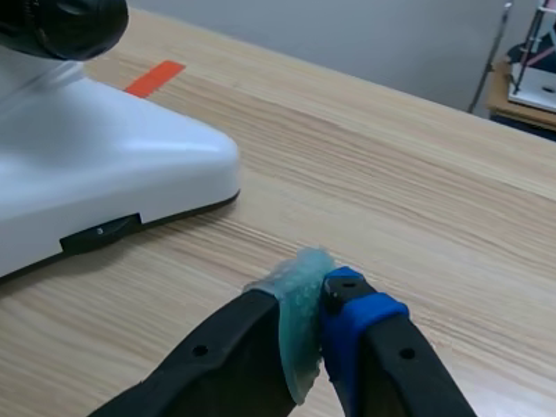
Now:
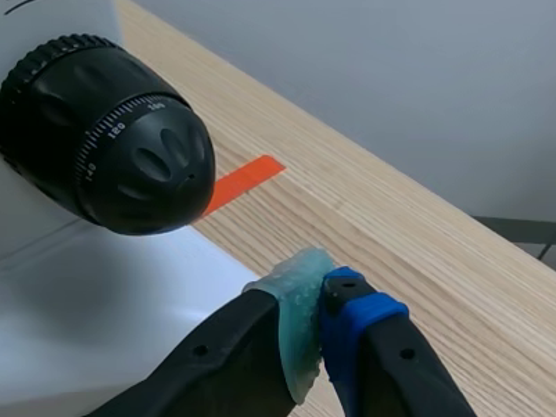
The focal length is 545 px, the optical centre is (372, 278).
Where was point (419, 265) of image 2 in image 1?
[314, 113]
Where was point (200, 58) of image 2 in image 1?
out of view
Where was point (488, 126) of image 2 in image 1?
[372, 49]
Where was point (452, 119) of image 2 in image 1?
[337, 49]
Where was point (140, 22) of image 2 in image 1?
out of view
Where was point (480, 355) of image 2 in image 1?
[375, 161]
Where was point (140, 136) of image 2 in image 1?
out of view
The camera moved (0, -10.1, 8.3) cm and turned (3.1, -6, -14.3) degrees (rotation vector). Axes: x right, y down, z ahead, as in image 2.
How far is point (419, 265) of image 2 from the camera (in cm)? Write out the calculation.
Same point in image 1: (314, 113)
Lens distortion: small
Without the rotation = (314, 113) rotated by (-3.1, 6, 14.3) degrees = (409, 143)
Shift in y = 143 − 265 = -122 px
Pixels from centre = 143 − 278 = -135 px
Depth = (focal length × move down − pixels from centre × move ahead) ÷ shift = (545 × (-10.1) − (-135) × 8.3) ÷ (-122) = (-5504.5 − (-1120.5)) ÷ (-122) = -4384 ÷ (-122) = 35.9 cm
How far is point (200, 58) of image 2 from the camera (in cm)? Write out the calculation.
Same point in image 1: out of view, so can't triangulate
Estimated depth ≈ 45.9 cm
